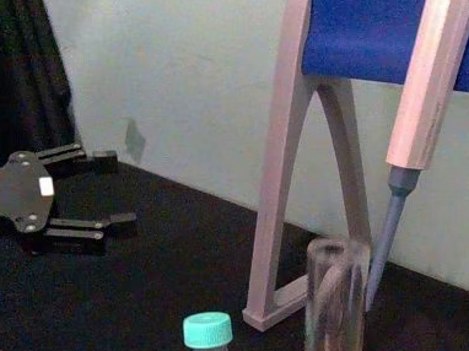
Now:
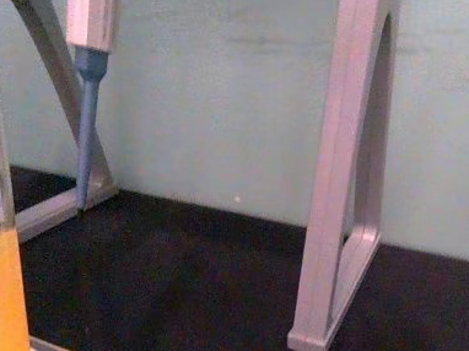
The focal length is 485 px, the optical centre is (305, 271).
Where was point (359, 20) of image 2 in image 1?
out of view
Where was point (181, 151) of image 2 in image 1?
[448, 230]
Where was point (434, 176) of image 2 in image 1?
out of view
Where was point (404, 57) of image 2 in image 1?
out of view
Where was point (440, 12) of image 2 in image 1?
out of view
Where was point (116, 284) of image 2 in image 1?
out of view
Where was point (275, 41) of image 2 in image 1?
out of view
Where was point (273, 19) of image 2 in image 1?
out of view
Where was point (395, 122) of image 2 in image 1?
out of view
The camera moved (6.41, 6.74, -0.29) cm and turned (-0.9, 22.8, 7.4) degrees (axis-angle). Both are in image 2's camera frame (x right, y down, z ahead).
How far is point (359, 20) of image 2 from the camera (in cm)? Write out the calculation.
Match in image 1: out of view, so can't triangulate
Depth by eye ≈ 24.5 cm
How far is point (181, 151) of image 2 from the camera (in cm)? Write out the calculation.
Match in image 1: (448, 230)
Lens distortion: small
Without the rotation = (448, 230) rotated by (0.9, -22.8, -7.4) degrees = (245, 219)
Disparity in y = 219 - 151 = 68 px
Pixels from centre = 219 - 271 = -52 px
Depth = (focal length × move down - pixels from centre × move ahead) / disparity = (485 × 6.74 - (-52) × (-0.29)) / 68 = (3268.9 - 15.08) / 68 = 3253.82 / 68 = 47.9 cm
